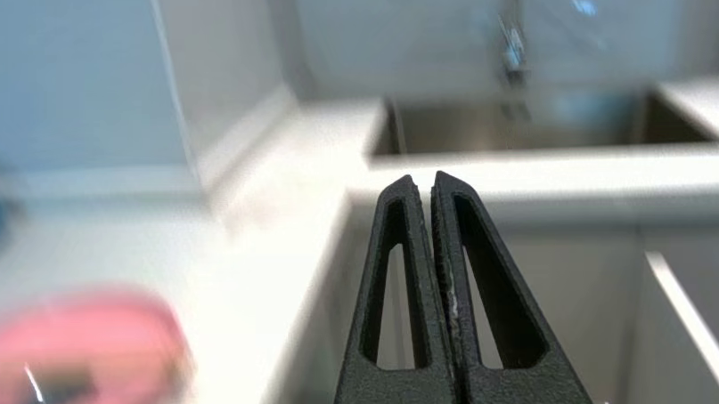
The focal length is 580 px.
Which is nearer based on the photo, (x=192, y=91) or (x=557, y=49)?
(x=192, y=91)

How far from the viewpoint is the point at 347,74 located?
4.170ft

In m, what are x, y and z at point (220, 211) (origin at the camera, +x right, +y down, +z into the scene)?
(-0.172, 0.012, 0.719)

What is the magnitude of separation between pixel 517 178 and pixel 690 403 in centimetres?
32.8

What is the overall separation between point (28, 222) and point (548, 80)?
99.0cm

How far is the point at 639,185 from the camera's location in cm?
69.1

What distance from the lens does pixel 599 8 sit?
1.14 m

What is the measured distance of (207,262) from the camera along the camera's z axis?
1.962 ft

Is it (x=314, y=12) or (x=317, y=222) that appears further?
(x=314, y=12)

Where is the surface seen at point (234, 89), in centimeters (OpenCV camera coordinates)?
(-18.2, -16.3, 85.0)

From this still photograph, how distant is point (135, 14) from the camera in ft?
2.10

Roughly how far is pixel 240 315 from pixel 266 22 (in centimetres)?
65.0

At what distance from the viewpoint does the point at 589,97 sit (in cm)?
118.4

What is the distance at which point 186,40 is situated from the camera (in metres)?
0.69

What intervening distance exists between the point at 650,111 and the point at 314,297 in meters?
0.88

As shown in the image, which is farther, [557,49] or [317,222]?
[557,49]

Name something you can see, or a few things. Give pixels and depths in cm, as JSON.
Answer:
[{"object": "tabletop", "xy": [245, 265], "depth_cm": 58.2}]

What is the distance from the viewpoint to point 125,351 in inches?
17.45
